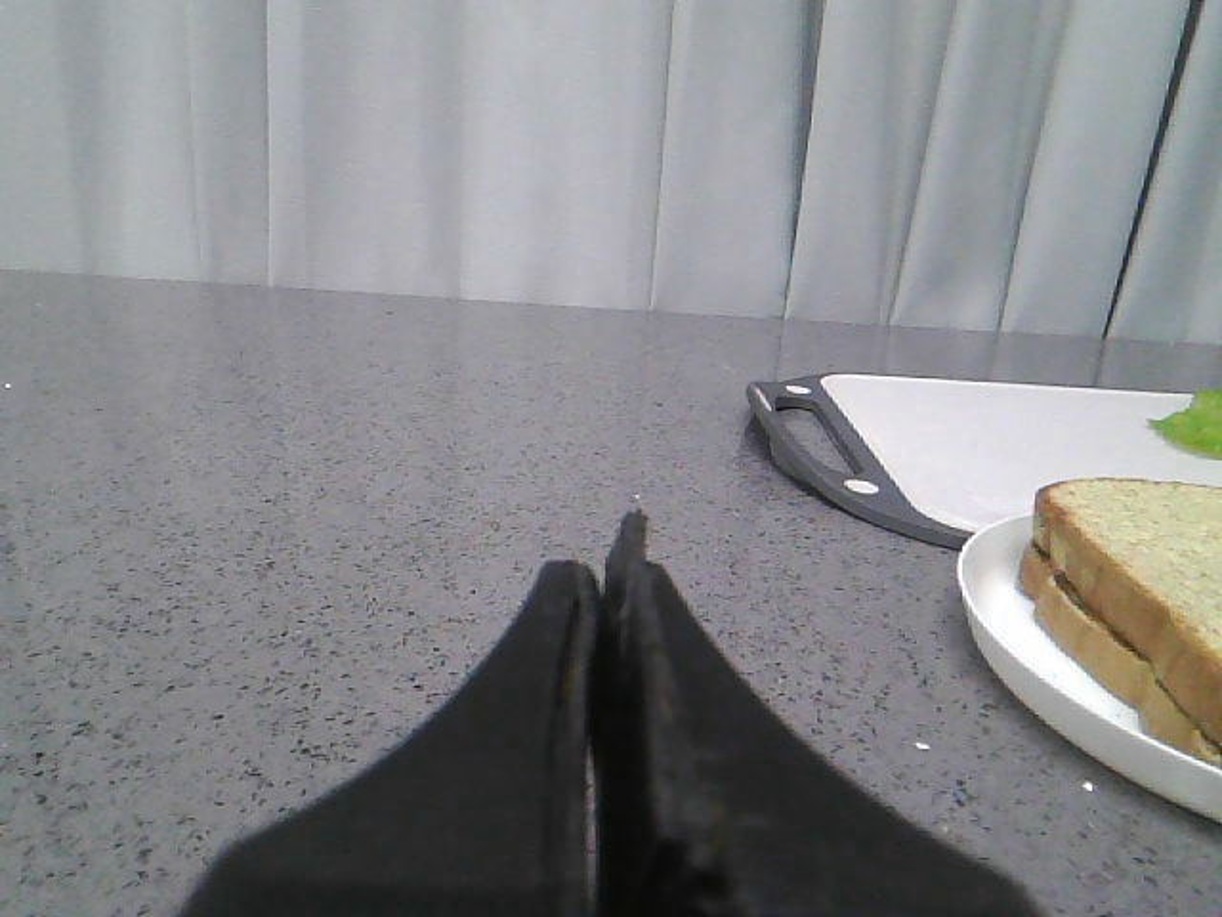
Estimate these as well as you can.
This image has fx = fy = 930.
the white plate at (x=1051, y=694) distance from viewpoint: 0.268m
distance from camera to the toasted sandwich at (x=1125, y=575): 0.291m
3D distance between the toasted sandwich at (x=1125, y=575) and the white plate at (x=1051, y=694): 0.050m
